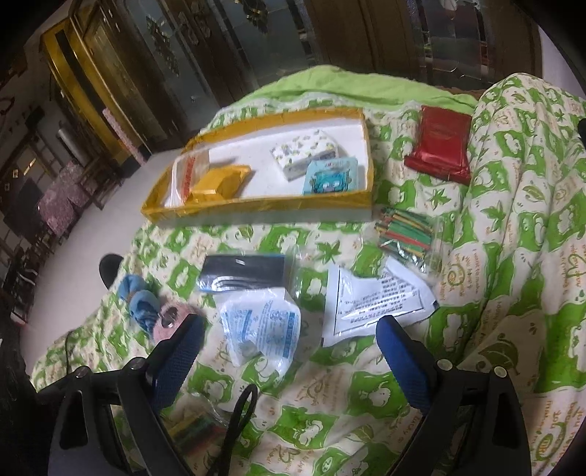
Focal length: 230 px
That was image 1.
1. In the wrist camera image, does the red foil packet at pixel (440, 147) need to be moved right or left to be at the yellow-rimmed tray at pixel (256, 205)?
left
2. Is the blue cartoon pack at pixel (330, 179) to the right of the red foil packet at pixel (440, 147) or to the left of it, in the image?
left
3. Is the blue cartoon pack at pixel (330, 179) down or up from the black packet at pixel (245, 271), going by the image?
up
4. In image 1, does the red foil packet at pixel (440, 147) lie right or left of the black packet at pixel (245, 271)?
right
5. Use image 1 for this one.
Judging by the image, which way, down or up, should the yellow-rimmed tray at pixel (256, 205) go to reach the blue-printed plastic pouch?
down
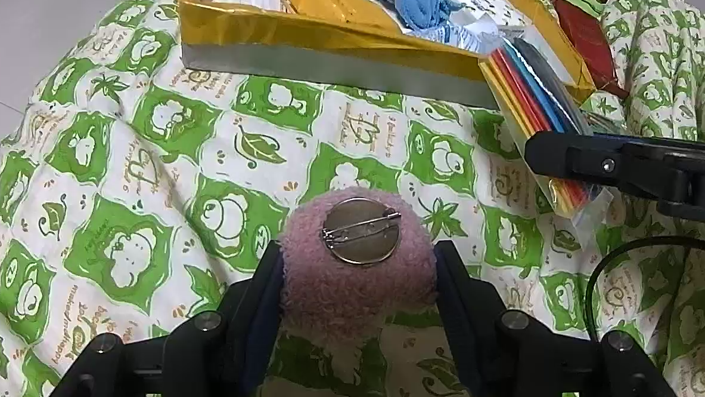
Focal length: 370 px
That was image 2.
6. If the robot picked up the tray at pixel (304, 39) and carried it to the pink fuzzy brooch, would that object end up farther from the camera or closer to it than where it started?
closer
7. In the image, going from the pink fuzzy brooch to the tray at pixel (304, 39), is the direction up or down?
up
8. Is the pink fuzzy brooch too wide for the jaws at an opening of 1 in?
yes
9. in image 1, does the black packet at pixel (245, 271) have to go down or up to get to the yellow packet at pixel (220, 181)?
up
